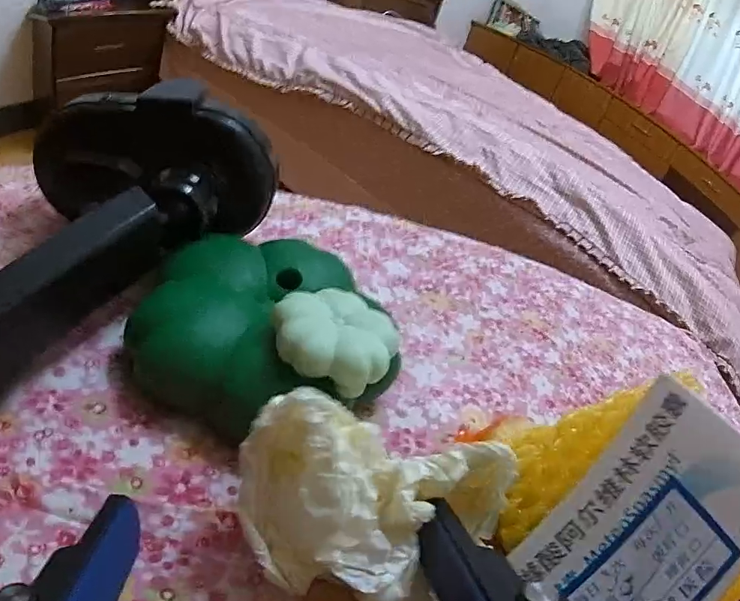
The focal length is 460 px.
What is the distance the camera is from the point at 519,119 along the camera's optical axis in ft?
4.178

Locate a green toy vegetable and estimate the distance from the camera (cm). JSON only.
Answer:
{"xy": [211, 343], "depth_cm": 12.7}

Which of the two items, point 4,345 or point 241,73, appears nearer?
point 4,345

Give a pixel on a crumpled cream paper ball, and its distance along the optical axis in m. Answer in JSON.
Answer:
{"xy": [331, 508], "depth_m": 0.087}

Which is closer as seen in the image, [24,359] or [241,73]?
[24,359]

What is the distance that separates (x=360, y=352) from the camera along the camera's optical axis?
0.411 feet

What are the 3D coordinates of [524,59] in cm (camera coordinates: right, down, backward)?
(116.4, -174.3, -286.0)

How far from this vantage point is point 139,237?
13.6 centimetres

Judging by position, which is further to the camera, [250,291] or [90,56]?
[90,56]

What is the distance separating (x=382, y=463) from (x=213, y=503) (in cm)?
5.2

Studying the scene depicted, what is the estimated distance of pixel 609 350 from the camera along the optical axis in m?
0.262

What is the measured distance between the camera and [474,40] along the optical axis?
3.044 m

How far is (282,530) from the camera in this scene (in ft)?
0.295

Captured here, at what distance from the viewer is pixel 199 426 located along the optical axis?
5.12 inches

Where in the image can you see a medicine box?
(654,545)

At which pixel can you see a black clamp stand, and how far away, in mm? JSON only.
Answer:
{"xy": [39, 268], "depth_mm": 107}

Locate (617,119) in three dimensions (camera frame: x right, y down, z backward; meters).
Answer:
(1.670, -1.243, -2.575)

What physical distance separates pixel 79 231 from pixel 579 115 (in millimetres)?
3282

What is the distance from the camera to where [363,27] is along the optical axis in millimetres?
1651

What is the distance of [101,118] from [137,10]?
5.050 ft

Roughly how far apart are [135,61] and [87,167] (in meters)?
1.523
